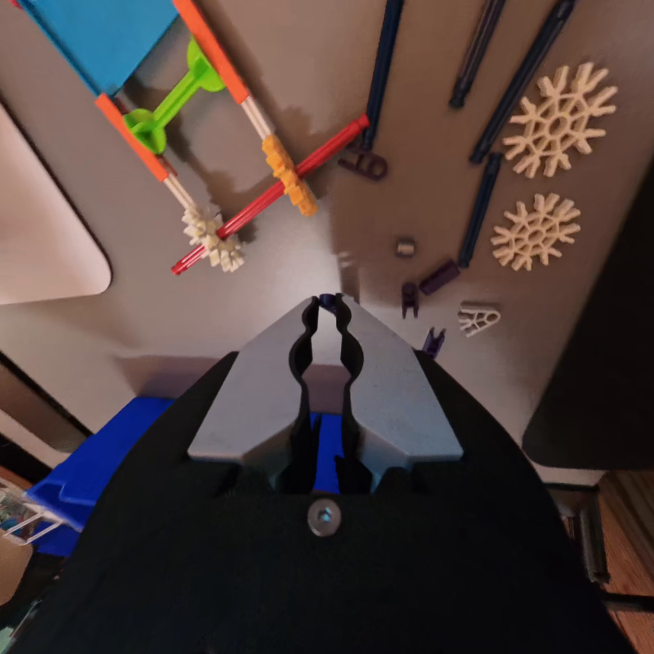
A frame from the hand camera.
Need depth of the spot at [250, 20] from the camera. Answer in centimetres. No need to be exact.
roughly 11 centimetres
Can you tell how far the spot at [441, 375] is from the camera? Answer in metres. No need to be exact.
roughly 0.09 metres
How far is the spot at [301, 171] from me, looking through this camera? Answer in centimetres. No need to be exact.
roughly 13 centimetres
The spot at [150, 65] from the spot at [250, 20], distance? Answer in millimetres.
roughly 52 millimetres
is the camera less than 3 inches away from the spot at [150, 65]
no
